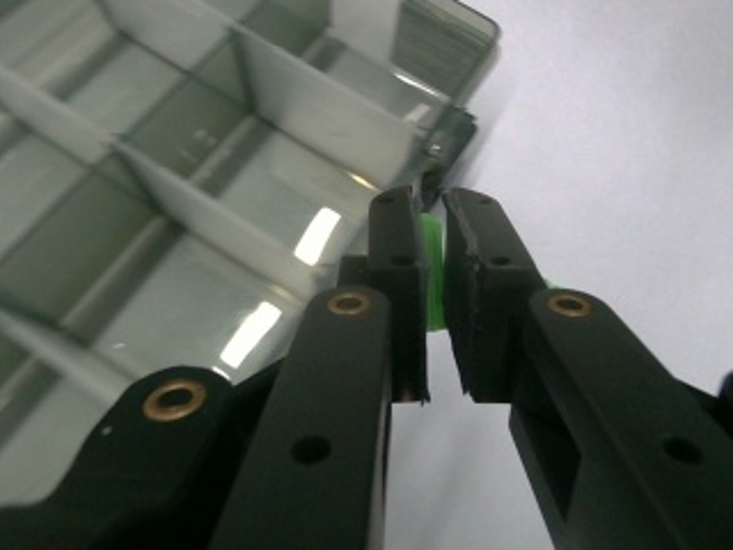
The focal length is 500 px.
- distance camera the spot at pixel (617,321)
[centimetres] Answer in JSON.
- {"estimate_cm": 7.1}
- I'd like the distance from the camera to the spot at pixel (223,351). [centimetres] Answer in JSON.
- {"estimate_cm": 15.5}
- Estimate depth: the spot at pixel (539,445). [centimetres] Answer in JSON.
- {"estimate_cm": 7.5}
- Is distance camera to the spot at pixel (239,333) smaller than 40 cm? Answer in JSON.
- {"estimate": true}
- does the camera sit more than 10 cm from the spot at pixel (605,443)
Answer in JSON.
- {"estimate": false}
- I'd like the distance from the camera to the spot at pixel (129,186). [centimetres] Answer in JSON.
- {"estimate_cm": 14.3}
